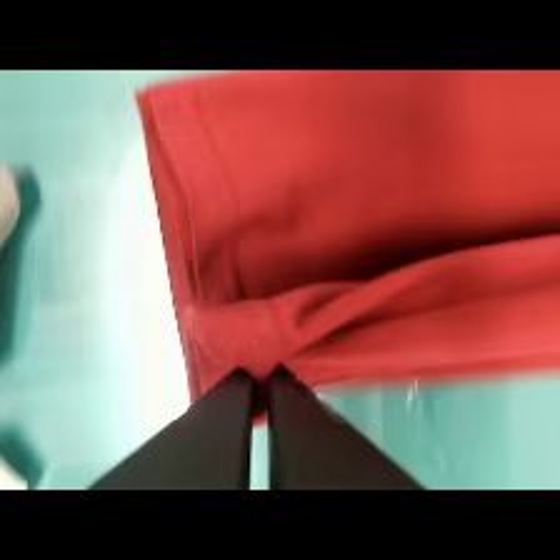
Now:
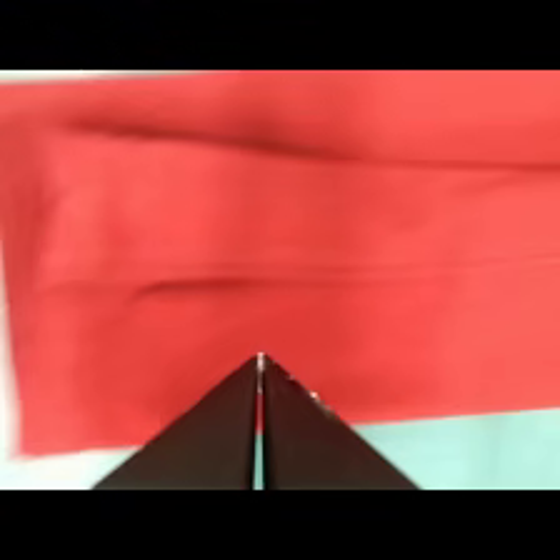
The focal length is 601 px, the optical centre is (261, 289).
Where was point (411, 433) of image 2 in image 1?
[538, 395]
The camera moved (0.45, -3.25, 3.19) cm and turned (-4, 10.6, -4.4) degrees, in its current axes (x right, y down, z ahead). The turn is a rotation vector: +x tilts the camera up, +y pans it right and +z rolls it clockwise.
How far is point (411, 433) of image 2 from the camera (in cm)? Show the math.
Match in image 1: (538, 395)
Lens distortion: small
Corrected for the turn = (538, 395) rotated by (4, -10.6, 4.4) degrees = (404, 362)
Shift in y = 362 − 433 = -71 px
Pixels from centre = 362 − 289 = 73 px
Depth = (focal length × move down − pixels from centre × move ahead) ÷ shift = (601 × (-3.25) − 73 × 3.19) ÷ (-71) = (-1953.25 − 232.87) ÷ (-71) = -2186.12 ÷ (-71) = 30.8 cm
